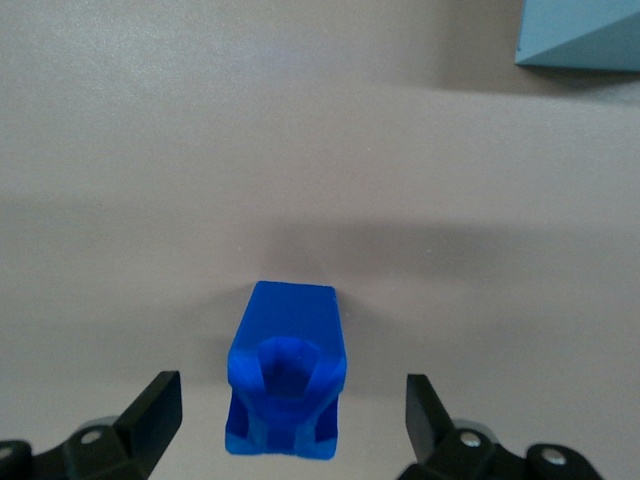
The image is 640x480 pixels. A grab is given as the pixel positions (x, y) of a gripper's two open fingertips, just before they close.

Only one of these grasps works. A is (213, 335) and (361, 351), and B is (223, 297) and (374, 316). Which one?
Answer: A

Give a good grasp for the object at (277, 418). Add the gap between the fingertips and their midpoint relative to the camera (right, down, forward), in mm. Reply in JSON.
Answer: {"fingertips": [[209, 372], [362, 382]], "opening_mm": 67, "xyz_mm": [-17, 60, 168]}

